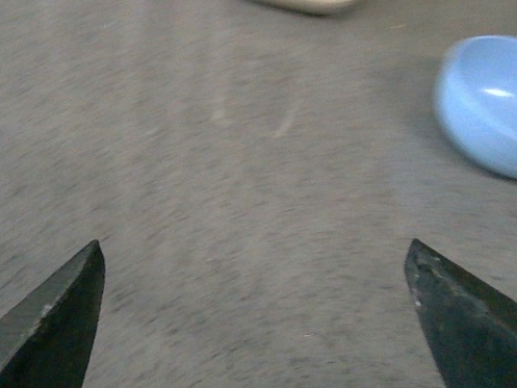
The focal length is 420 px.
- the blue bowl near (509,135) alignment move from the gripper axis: Right 19.9 cm / down 5.4 cm.
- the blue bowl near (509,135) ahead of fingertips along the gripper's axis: 18.0 cm.
